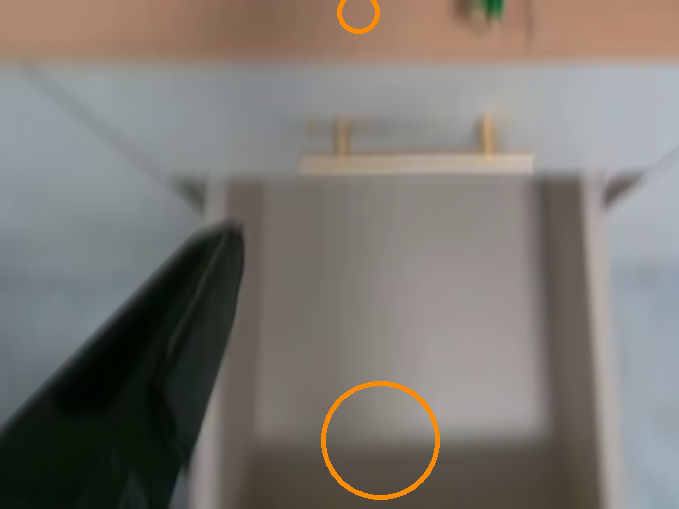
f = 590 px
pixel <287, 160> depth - 47.4 cm
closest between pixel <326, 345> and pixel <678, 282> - pixel <326, 345>
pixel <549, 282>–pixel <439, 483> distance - 24.2 cm
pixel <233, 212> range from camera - 57.9 cm
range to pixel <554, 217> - 59.1 cm
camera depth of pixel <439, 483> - 60.9 cm
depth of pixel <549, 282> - 59.7 cm
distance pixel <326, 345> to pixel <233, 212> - 17.0 cm
